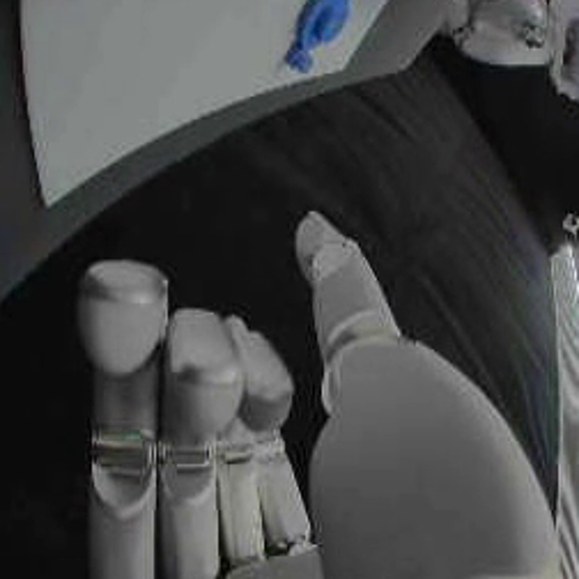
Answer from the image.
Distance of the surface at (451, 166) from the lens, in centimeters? ~156.4 cm.
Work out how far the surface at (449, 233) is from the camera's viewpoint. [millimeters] ~1232 mm.
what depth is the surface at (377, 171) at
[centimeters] ~110.1 cm.
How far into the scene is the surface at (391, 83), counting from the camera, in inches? ~61.0 in.
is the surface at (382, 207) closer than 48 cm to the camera No.
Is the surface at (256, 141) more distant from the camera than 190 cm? No.
